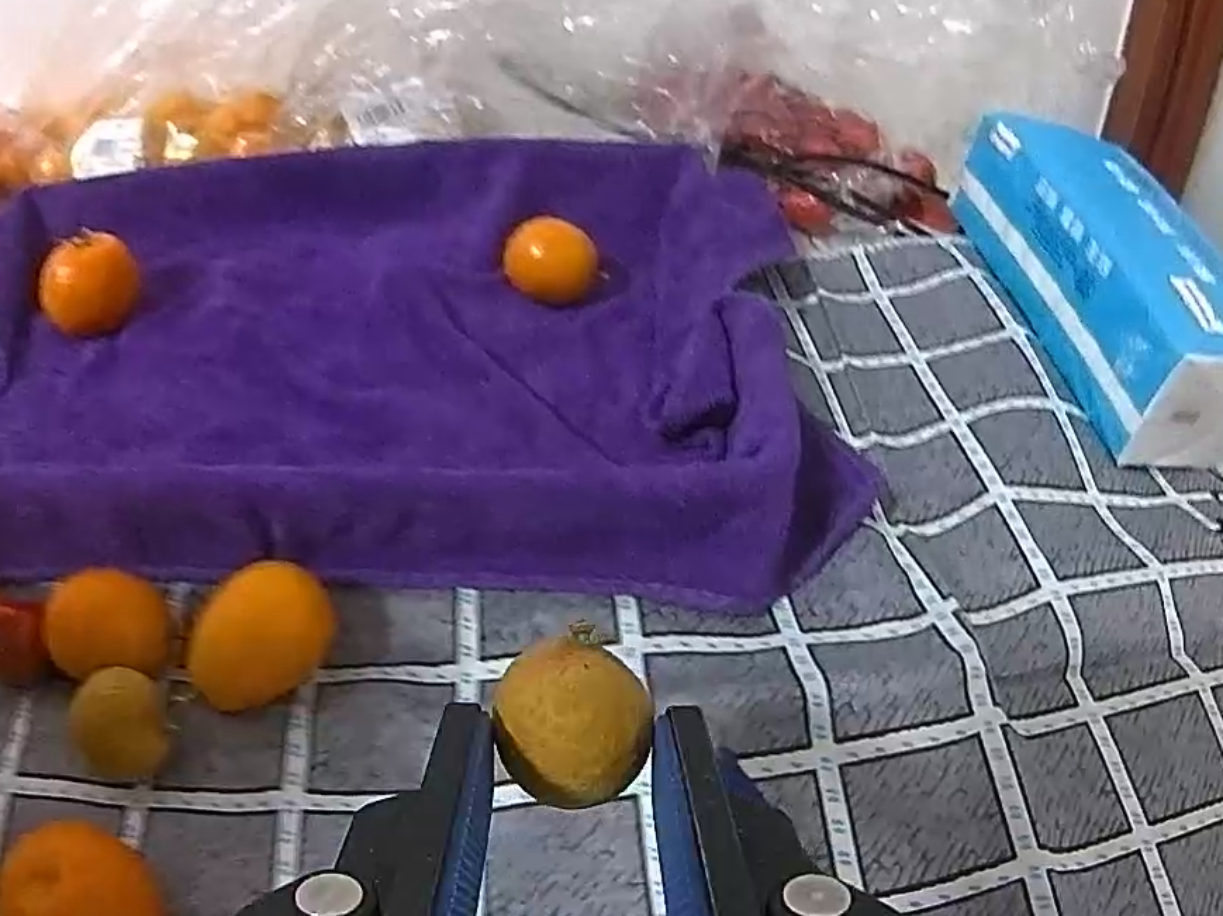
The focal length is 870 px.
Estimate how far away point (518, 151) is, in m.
0.344
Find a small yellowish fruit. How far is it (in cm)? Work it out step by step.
Pixel: (572, 716)
Edges: (514, 661), (628, 785)
Apparent size = √((628 − 514)² + (785 − 661)²) = 168 px
Actual size ≈ 2.3 cm
Distance from the camera = focal length × actual size / apparent size = 870 × 2.3 / 168 = 11.9 cm
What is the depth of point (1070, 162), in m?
0.284
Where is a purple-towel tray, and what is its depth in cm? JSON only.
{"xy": [304, 414], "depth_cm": 27.6}
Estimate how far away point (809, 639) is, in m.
0.218
